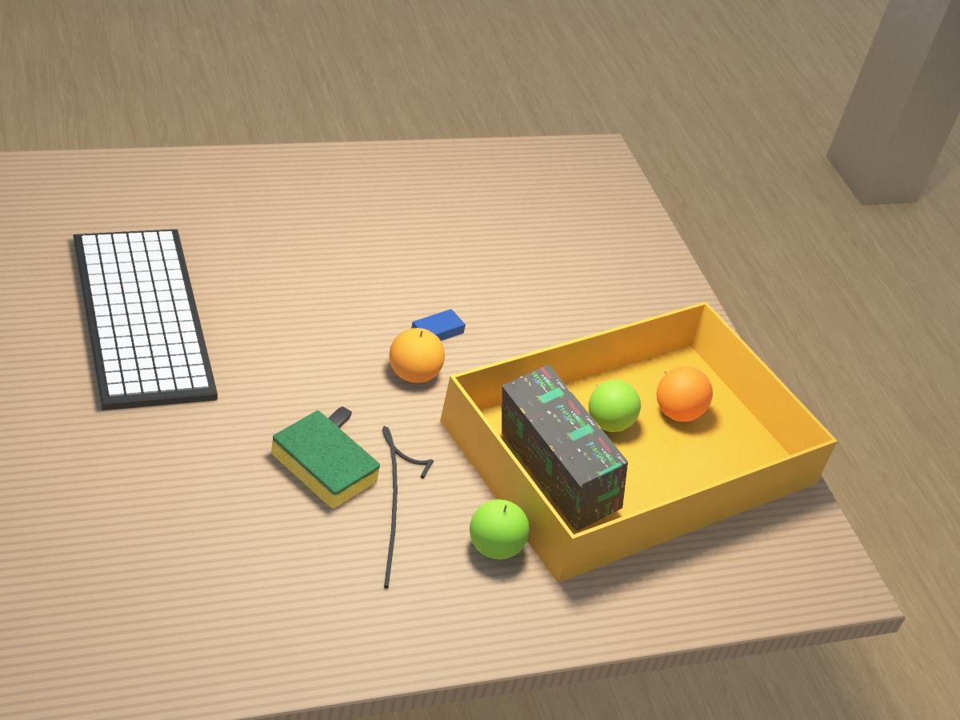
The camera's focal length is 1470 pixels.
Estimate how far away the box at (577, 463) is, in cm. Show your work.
True size ~ 18.6 cm
Edges: (514, 380), (614, 512)
Size in pixels = sqrt((614 - 514)**2 + (512 - 380)**2) = 166 px
Distance = focal length * true size / size in pixels = 1470 * 18.6 / 166 = 164.7 cm
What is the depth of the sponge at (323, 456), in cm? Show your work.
True size ~ 11.1 cm
Edges: (290, 426), (361, 491)
Size in pixels = sqrt((361 - 290)**2 + (491 - 426)**2) = 96 px
Distance = focal length * true size / size in pixels = 1470 * 11.1 / 96 = 170.0 cm
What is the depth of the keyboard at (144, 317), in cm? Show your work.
True size ~ 12.9 cm
Edges: (88, 327), (196, 309)
Size in pixels = sqrt((196 - 88)**2 + (327 - 309)**2) = 109 px
Distance = focal length * true size / size in pixels = 1470 * 12.9 / 109 = 174.0 cm
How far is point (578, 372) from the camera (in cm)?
181.7
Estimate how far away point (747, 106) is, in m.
3.568
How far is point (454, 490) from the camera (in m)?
1.662
